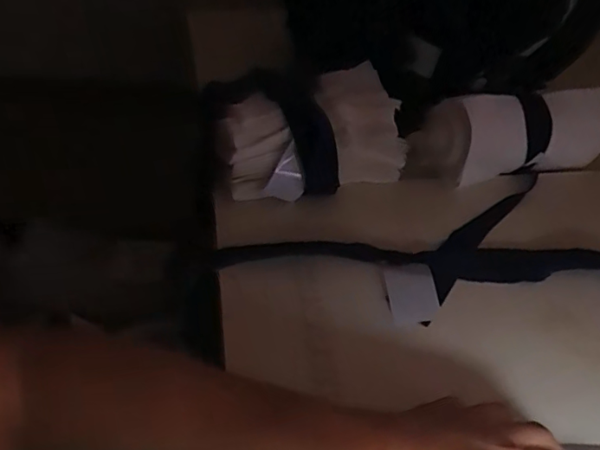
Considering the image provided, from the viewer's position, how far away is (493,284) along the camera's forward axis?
49.1 centimetres

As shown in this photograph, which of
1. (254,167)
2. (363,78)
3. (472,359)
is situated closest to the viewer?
(472,359)

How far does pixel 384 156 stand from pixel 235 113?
156 millimetres

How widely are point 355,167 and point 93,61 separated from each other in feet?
1.743

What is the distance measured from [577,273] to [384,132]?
0.726ft

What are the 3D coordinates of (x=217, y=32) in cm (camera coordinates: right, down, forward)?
(-12.4, -29.0, 81.0)

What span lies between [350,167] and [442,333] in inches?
7.79

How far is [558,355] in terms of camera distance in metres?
0.444

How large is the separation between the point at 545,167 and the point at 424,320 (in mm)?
272

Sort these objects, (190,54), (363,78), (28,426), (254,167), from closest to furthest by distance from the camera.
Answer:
(28,426) < (254,167) < (363,78) < (190,54)

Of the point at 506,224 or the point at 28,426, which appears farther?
the point at 506,224

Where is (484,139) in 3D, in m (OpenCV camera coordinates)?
(0.191, -0.088, 0.559)

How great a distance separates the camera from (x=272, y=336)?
440mm

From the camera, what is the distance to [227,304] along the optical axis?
1.525ft

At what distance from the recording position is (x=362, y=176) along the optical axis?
1.866ft

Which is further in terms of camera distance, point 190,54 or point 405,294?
point 190,54

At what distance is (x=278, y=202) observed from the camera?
54.0 cm

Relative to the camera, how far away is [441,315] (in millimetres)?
458

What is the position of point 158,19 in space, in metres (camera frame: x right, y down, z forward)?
(-0.201, -0.293, 0.768)

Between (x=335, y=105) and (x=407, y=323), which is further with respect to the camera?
(x=335, y=105)

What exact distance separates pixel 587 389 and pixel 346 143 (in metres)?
0.300

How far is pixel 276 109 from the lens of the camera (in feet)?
1.705

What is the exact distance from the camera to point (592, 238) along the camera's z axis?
0.555m
